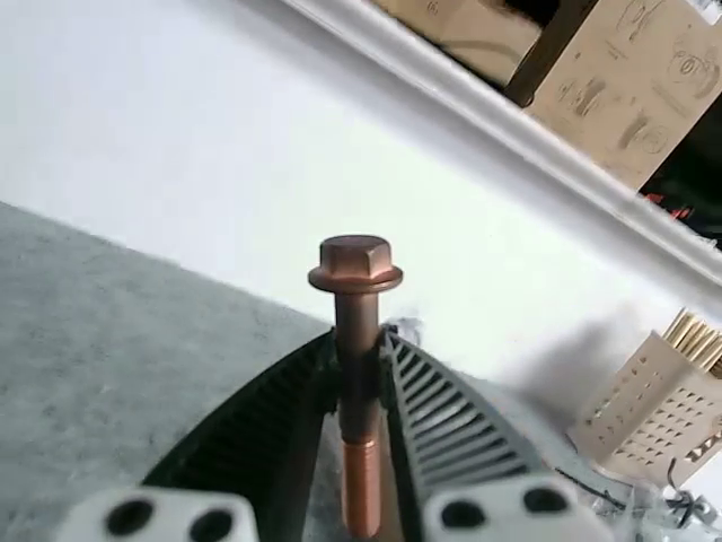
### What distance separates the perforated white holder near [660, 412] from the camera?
53.6 centimeters

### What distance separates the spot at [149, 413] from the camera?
29.3 centimeters

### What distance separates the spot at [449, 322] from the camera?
56.2 centimeters

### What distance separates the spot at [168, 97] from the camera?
39.2 centimeters

